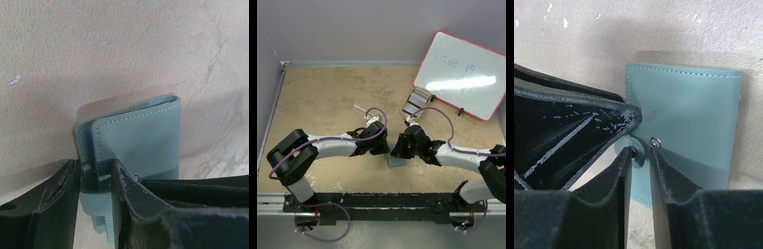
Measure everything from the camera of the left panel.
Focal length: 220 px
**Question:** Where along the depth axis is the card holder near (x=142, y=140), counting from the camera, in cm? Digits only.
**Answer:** 15.6

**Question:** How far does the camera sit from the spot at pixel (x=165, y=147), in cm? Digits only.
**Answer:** 16.8

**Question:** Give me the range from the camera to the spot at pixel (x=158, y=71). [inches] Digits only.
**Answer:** 6.4

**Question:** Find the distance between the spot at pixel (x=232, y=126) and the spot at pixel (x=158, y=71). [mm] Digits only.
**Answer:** 122

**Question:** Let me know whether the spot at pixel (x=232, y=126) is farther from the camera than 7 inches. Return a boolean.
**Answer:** True

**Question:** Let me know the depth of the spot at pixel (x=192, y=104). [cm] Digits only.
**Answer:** 19.4

